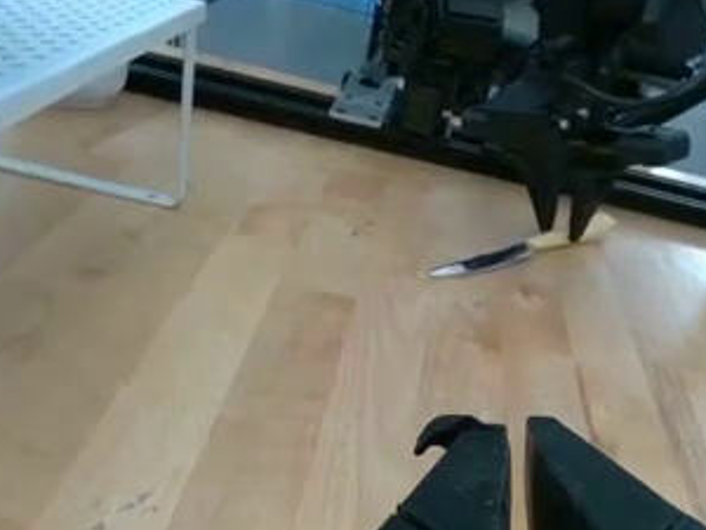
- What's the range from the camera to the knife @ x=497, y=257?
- Around 0.562m
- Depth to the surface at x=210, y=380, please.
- Around 0.384m
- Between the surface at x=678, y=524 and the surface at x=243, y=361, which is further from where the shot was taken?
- The surface at x=243, y=361
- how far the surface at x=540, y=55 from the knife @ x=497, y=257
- Around 0.150m
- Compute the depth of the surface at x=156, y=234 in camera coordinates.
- Around 0.506m
